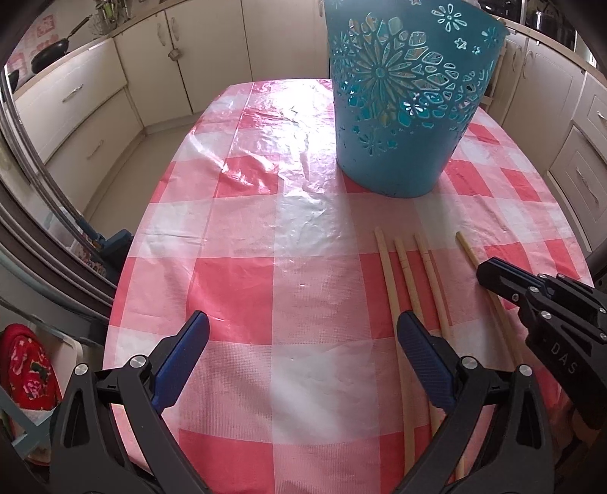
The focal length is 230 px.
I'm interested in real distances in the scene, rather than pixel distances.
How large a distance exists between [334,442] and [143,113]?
5.169 feet

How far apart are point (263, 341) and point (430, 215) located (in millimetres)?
153

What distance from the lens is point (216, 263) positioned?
14.8cm

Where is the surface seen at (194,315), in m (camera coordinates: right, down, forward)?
(-0.053, 0.034, 0.104)

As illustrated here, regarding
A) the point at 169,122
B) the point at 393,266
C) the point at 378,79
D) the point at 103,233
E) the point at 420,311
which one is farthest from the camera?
the point at 169,122

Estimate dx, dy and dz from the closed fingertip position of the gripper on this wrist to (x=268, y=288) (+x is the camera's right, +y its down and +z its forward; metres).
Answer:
(-0.020, -0.009, 0.008)

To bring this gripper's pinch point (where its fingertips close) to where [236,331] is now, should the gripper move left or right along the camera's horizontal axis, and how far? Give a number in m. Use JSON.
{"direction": "left", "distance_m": 0.037}

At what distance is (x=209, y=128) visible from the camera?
0.24m

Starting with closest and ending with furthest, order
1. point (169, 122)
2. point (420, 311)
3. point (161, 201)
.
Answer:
1. point (420, 311)
2. point (161, 201)
3. point (169, 122)

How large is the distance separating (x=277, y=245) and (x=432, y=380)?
4.76 inches

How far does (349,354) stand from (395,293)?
0.151 ft

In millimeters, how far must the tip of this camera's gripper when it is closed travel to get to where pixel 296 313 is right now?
5

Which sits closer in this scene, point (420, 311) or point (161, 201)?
point (420, 311)

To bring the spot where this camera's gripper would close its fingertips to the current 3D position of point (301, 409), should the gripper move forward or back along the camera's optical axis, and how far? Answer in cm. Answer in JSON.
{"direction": "back", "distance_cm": 3.1}

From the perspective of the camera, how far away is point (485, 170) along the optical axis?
0.20 metres

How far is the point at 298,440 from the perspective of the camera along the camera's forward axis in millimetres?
89

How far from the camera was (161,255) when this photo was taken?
0.15 m

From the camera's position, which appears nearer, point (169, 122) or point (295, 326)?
point (295, 326)

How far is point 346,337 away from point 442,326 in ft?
0.20

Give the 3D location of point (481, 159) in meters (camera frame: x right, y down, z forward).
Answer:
(0.224, -0.108, 0.211)

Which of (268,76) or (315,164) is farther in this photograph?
(268,76)

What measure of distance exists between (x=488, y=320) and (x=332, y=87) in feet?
0.66

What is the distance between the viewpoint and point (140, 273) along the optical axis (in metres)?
0.14

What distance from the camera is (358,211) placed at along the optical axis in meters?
0.17

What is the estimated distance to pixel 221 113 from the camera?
0.869 ft

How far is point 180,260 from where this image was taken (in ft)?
0.49

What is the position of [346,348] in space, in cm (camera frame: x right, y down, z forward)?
(2.5, 5.5, 11.7)
